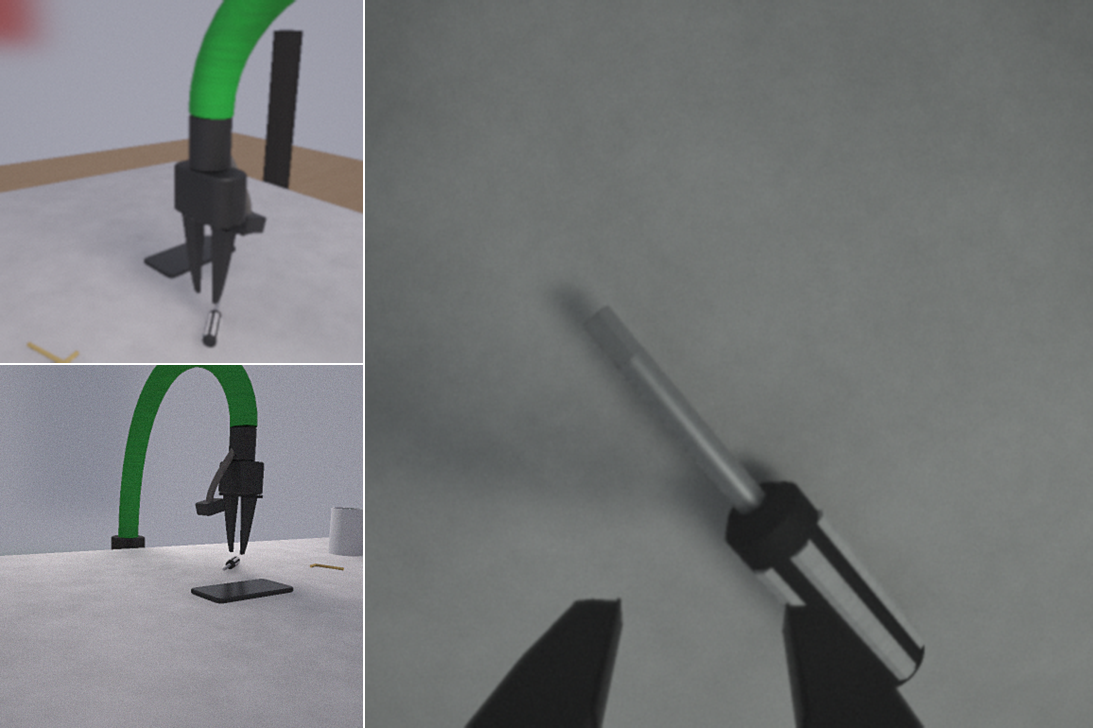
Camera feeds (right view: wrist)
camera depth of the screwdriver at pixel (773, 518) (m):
0.106
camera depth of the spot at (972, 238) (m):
0.111
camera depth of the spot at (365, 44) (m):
0.096
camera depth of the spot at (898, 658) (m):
0.114
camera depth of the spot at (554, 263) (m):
0.110
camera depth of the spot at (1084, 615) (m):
0.137
